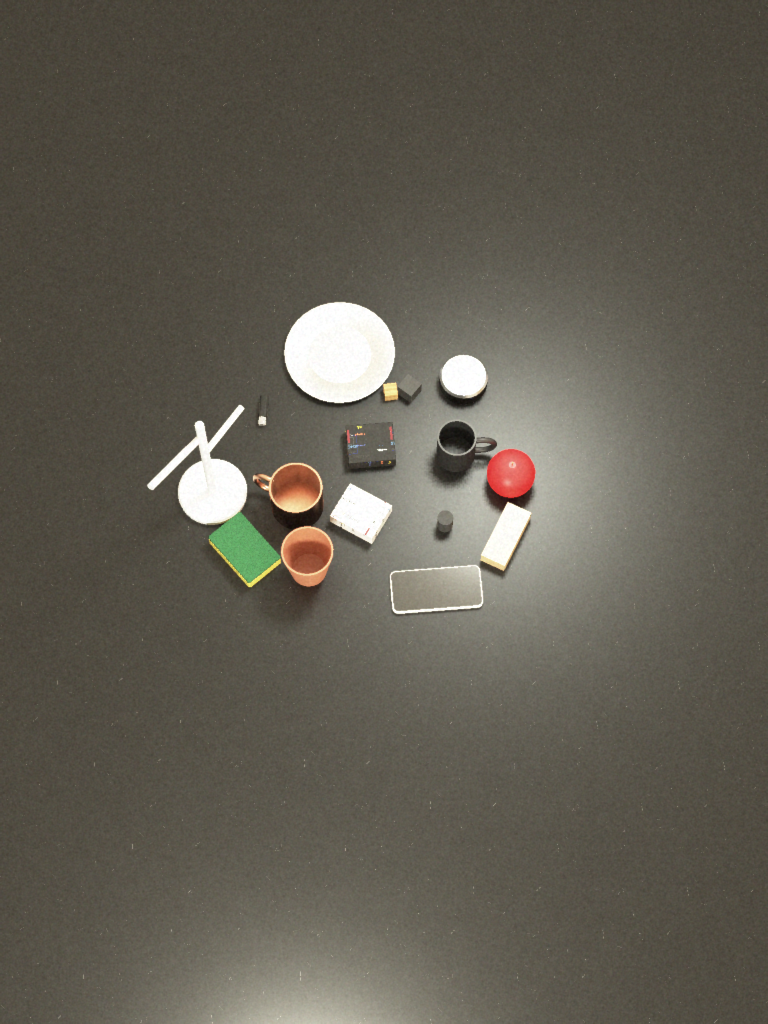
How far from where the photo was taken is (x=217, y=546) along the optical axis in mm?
3682

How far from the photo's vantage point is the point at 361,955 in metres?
3.467

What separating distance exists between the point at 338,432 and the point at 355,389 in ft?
0.274

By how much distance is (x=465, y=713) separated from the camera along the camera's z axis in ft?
11.839

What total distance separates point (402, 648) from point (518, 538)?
275 mm

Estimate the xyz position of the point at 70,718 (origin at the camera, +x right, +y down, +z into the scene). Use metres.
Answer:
(-0.523, 0.344, 3.604)

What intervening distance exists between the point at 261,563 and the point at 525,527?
458mm

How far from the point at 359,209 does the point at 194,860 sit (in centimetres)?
122.5

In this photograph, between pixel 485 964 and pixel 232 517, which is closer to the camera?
pixel 485 964

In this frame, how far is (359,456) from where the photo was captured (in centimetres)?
374.1

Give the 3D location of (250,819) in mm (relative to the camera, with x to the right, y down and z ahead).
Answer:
(-219, 504, 3544)

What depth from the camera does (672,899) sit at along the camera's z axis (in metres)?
3.500

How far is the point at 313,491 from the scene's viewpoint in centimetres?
374.4

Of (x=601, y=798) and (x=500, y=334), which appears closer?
(x=601, y=798)

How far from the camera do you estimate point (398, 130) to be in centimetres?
400.1

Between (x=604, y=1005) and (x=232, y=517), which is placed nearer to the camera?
(x=604, y=1005)

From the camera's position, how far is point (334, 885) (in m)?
3.506
